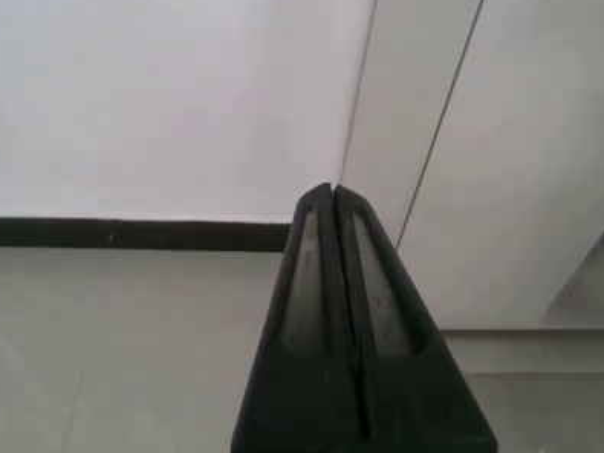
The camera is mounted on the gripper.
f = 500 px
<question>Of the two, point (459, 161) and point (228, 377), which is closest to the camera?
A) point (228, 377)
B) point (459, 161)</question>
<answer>B</answer>
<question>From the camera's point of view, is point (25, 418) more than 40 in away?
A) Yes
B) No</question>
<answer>B</answer>
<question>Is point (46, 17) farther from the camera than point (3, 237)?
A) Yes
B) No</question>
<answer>B</answer>
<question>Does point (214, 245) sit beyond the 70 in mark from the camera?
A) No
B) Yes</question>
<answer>A</answer>
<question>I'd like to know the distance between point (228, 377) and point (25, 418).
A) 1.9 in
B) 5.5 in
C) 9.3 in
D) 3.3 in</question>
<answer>C</answer>
